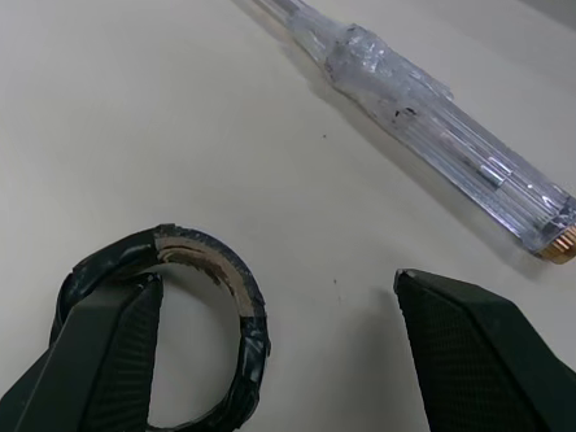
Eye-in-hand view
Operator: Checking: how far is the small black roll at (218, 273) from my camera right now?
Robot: 3.9 inches
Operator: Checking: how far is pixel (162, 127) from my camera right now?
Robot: 4.6 inches
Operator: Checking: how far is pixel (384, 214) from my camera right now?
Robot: 4.5 inches
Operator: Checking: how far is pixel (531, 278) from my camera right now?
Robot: 4.5 inches
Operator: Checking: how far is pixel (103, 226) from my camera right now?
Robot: 4.0 inches
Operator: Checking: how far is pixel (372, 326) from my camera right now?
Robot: 4.0 inches
